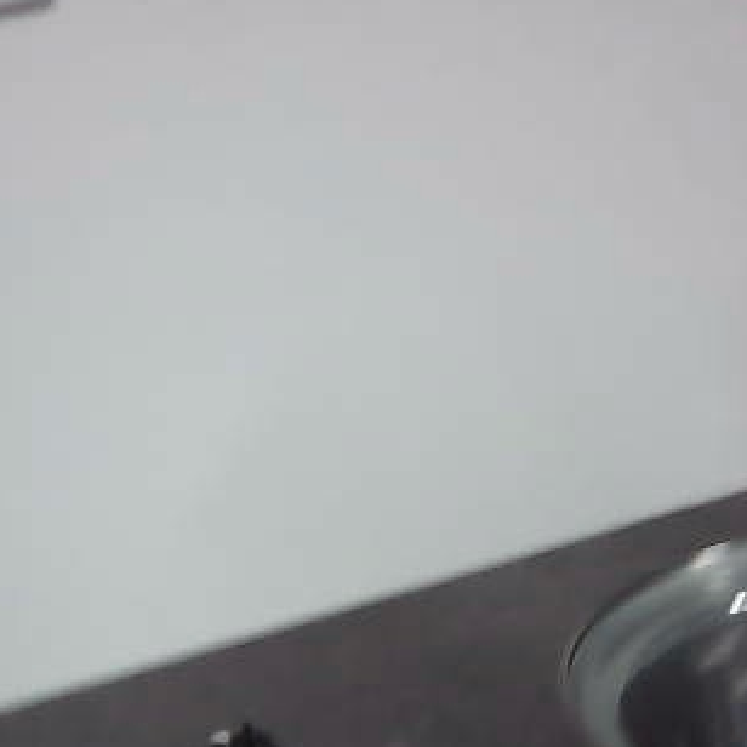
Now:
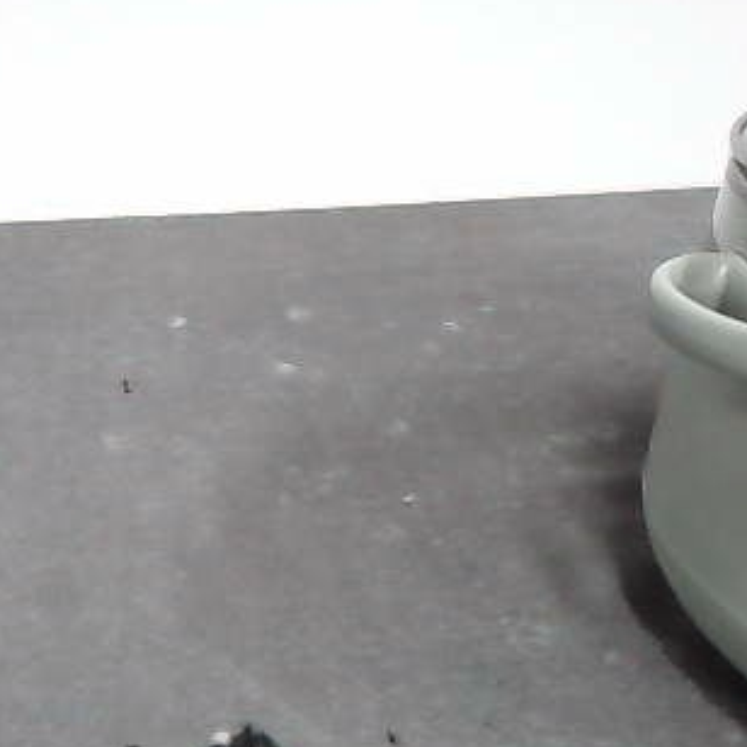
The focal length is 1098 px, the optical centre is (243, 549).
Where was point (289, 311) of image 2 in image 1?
out of view
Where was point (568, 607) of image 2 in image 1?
out of view
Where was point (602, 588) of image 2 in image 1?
out of view
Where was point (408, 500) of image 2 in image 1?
out of view
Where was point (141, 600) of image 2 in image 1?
out of view
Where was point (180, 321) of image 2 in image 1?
out of view
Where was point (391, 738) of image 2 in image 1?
out of view
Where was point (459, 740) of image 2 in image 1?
out of view
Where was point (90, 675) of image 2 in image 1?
out of view
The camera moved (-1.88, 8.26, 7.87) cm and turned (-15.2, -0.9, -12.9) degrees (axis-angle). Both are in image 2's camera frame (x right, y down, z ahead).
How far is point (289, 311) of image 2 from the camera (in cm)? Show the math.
Same point in image 1: out of view, so can't triangulate
Depth ≈ 59.3 cm
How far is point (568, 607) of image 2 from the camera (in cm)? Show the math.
Same point in image 1: out of view, so can't triangulate
Depth ≈ 36.0 cm
